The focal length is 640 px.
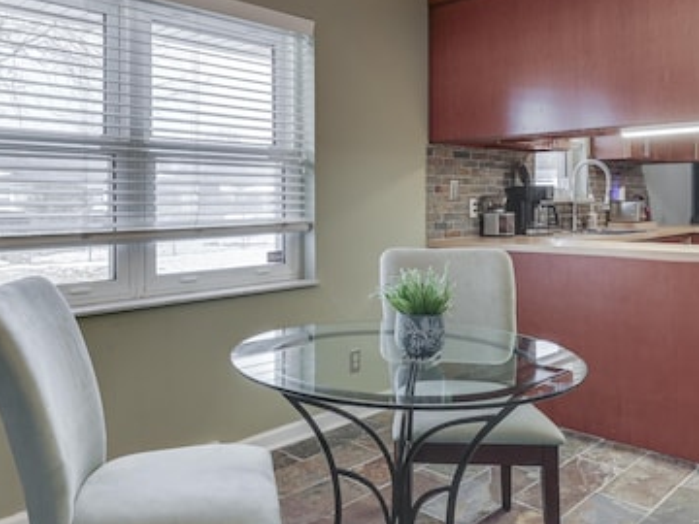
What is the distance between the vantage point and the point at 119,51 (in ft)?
7.74

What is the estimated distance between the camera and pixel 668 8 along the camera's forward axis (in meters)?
2.88

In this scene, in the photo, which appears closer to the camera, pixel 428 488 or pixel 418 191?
pixel 428 488

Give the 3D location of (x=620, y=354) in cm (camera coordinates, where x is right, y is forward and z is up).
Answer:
(125, 313, -42)

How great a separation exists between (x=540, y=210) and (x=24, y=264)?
10.9 feet

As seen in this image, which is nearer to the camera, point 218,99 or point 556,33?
point 218,99

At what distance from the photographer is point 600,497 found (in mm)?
2600

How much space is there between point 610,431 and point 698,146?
3189 mm

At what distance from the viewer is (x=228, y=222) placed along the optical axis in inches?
111

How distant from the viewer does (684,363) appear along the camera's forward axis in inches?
116

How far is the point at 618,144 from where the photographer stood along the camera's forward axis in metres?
4.87

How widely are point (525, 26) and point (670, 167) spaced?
3.52m

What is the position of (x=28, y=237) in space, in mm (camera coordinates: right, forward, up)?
(-1101, 2132, 85)

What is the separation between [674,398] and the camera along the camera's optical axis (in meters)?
2.98

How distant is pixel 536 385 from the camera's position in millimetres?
1631

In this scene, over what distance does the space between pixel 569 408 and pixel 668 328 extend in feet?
2.06

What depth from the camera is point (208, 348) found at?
274cm

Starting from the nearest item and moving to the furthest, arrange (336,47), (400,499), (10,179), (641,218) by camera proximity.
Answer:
(400,499) → (10,179) → (336,47) → (641,218)

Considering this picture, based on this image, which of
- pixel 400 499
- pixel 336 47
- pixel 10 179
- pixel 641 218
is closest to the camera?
pixel 400 499

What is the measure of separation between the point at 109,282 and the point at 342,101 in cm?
149

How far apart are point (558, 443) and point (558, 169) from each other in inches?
135

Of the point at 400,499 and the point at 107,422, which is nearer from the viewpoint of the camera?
the point at 400,499

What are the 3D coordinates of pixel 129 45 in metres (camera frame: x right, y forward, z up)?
(-0.86, 2.40, 0.84)
